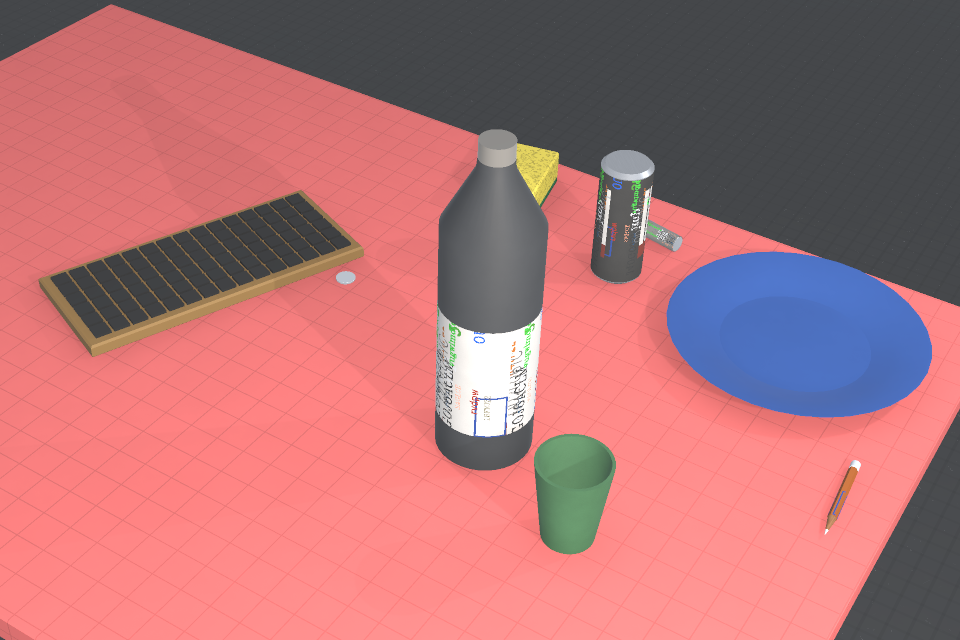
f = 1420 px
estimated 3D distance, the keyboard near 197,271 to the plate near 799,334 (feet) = 2.0
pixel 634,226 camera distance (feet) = 4.6
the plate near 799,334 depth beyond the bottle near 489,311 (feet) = 0.9
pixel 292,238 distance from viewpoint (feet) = 4.8
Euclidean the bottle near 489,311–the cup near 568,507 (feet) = 0.6
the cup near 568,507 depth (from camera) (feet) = 3.7
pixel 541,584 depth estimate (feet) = 3.8
